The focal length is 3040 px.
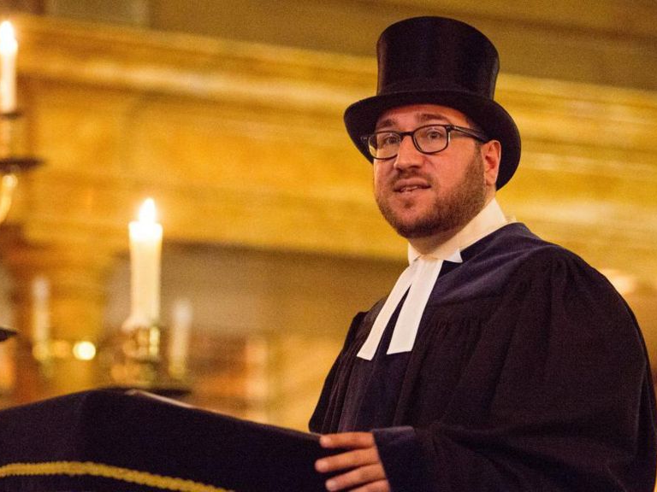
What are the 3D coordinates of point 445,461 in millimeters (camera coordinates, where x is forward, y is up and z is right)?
(4857, -345, 187)

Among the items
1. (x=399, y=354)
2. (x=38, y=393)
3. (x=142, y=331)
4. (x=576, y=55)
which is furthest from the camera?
(x=576, y=55)

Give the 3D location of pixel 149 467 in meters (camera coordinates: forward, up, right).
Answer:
(4.42, -0.32, -0.26)

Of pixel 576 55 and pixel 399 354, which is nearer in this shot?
pixel 399 354

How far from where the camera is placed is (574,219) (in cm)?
1669

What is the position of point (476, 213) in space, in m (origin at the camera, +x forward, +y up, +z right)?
(6.02, 0.06, 0.29)

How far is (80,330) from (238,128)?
1.62 meters

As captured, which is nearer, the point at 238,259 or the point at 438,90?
the point at 438,90

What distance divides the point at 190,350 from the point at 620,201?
359 centimetres

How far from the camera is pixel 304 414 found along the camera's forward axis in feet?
63.5

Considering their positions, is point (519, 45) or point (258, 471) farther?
point (519, 45)

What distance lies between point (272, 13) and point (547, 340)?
10730mm

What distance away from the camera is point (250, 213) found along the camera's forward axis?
615 inches

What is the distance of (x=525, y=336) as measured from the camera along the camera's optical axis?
206 inches

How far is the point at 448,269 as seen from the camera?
596 centimetres

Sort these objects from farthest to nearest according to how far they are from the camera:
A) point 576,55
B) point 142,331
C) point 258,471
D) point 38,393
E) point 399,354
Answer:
point 576,55 > point 38,393 > point 142,331 > point 399,354 > point 258,471

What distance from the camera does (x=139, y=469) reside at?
441cm

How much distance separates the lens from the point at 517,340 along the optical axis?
17.2 feet

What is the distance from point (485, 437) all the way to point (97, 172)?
10004mm

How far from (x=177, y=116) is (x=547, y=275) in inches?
393

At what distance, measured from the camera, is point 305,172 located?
51.7 feet

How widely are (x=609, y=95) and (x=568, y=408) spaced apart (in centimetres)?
1175

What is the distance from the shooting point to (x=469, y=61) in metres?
6.12
